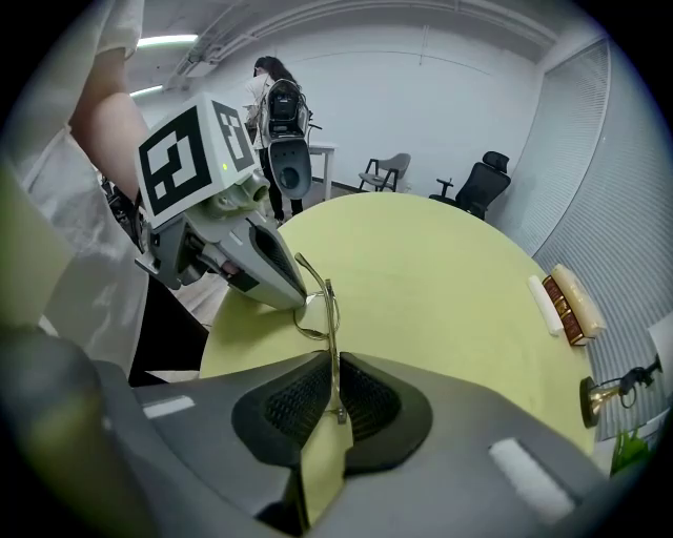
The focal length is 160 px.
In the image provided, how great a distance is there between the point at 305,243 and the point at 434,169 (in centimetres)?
228.9

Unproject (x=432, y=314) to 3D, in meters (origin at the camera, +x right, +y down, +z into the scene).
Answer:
(0.130, 0.058, 0.191)

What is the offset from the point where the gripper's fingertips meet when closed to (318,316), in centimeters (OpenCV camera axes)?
(-1.4, -0.2, 7.1)

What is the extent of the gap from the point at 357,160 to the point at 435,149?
1.137m

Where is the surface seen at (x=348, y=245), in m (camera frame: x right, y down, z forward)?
(0.022, -0.047, 0.277)

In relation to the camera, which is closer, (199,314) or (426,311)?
(426,311)

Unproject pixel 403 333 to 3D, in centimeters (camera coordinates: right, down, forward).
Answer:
(7.8, 7.2, 17.1)

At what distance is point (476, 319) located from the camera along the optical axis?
7.44 inches

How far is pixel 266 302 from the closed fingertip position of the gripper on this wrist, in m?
0.072

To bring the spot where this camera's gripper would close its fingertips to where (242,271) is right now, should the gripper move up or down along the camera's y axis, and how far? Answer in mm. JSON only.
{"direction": "up", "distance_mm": 53}

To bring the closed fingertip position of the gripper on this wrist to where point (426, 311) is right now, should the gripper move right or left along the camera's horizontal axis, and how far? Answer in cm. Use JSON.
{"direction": "right", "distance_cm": 12.9}

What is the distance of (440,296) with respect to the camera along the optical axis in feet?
0.701

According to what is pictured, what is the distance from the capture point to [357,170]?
223.8cm

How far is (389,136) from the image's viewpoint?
5.505ft

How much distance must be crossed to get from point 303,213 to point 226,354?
0.307 metres

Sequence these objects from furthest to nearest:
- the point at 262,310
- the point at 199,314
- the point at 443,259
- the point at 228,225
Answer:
the point at 199,314, the point at 443,259, the point at 262,310, the point at 228,225

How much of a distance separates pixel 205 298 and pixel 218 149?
1310 mm

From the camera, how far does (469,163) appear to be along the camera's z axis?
1.334 meters

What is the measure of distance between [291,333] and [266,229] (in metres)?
0.114

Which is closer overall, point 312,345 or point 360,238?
point 312,345

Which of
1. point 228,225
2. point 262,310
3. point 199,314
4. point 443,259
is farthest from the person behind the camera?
point 199,314

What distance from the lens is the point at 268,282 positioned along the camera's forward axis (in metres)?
0.126

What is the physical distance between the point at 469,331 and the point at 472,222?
1.666 feet

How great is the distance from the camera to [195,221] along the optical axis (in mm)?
74

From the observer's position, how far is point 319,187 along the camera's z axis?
8.227ft

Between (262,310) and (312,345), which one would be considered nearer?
(312,345)

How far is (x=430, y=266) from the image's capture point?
26.0cm
